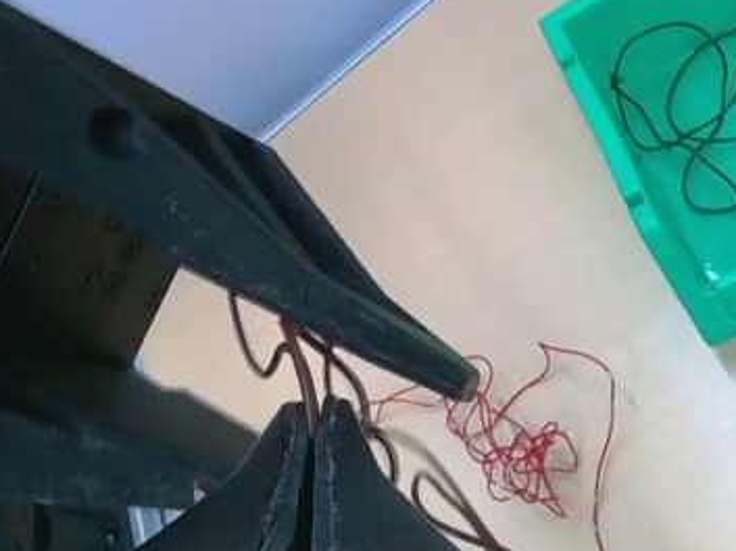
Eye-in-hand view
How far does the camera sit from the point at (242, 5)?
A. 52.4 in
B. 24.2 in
B. 24.2 in

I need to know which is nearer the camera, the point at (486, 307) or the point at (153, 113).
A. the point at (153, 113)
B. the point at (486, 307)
A. the point at (153, 113)

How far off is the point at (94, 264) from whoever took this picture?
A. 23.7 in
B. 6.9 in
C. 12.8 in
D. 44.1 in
B. 6.9 in

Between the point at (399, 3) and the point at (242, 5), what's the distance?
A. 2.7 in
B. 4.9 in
B. 4.9 in

